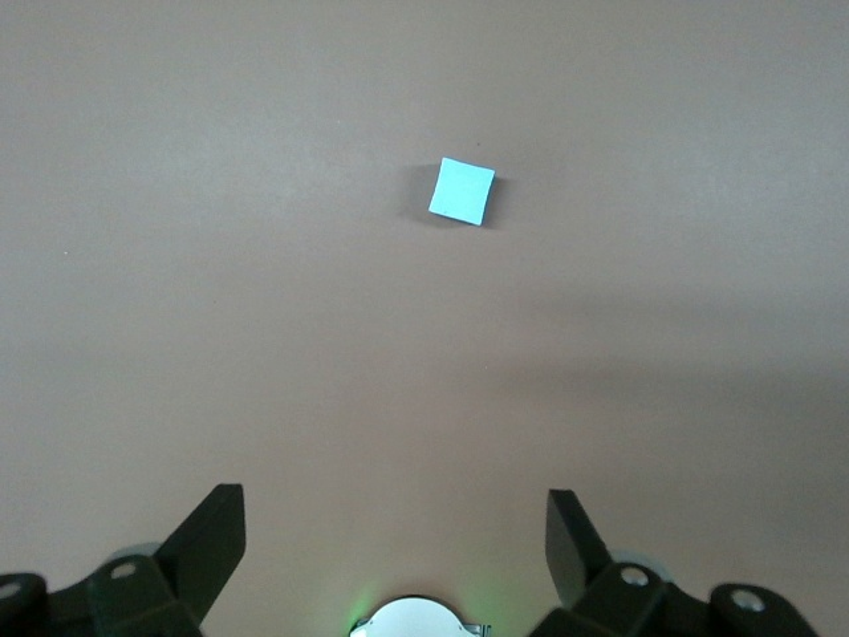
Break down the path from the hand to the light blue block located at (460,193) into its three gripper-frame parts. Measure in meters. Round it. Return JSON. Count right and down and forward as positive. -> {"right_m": 0.04, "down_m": -0.17, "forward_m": 0.41}
